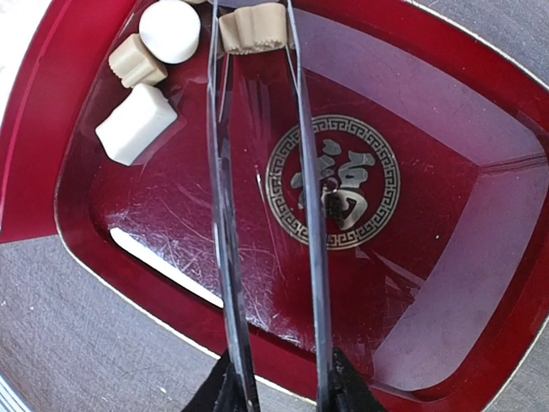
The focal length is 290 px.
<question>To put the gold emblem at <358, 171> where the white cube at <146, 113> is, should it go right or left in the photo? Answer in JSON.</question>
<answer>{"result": "left"}</answer>
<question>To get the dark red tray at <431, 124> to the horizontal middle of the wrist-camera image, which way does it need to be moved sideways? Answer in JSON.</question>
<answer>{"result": "left"}</answer>
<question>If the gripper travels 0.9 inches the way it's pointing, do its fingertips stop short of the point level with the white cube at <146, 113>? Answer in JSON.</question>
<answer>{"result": true}</answer>
